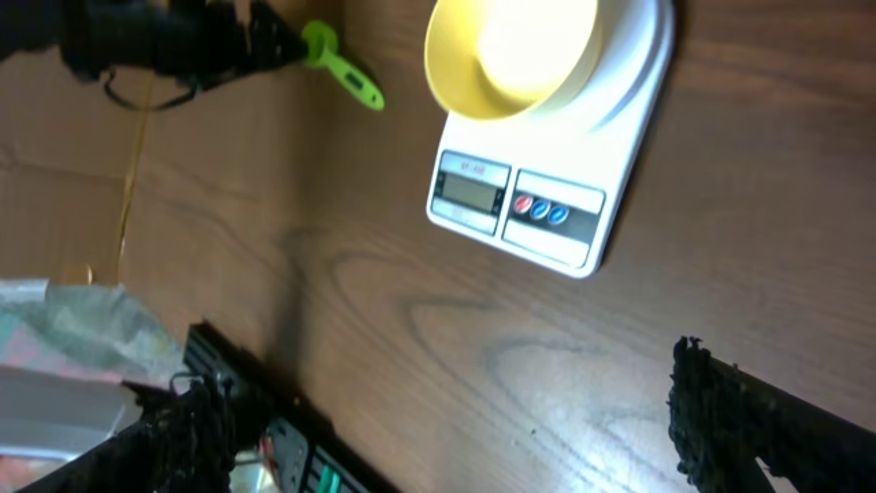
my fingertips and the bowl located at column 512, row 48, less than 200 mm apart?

no

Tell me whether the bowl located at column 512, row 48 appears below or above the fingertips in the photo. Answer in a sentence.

The bowl located at column 512, row 48 appears above the fingertips in the photo.

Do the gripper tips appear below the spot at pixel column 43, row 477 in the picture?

No.

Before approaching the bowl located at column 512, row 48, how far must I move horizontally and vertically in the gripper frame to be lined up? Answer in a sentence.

The alignment correction needed for the bowl located at column 512, row 48 in gripper coordinates is 54 mm to the right and 67 mm up.

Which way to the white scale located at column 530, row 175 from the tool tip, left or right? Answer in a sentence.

Relative to the gripper, the white scale is on the right.

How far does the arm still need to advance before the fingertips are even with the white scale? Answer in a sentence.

The gripper's remaining advance to be level with the white scale is 242 mm.

